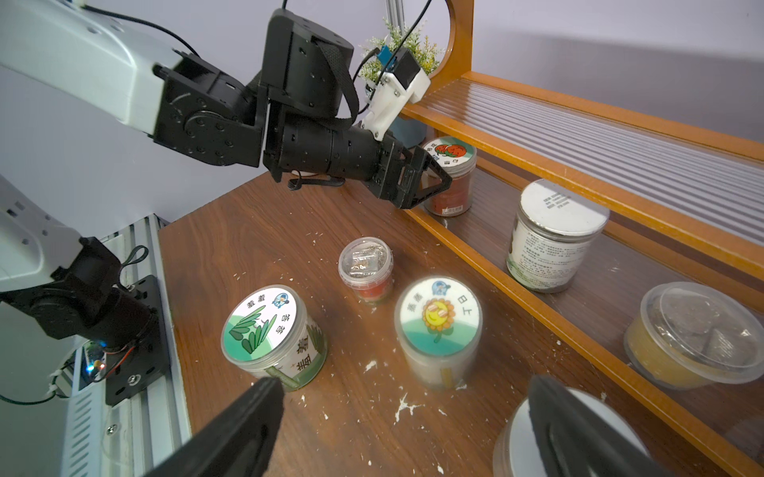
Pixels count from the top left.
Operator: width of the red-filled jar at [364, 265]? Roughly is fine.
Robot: Close to 7cm.
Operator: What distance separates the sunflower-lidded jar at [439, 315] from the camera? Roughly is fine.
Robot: 26cm from the camera.
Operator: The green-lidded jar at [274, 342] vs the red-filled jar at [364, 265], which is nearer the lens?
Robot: Closer: the green-lidded jar
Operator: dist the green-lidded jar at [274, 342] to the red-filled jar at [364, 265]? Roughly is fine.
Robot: Somewhere around 13cm.
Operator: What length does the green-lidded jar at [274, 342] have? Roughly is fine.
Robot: About 12cm.
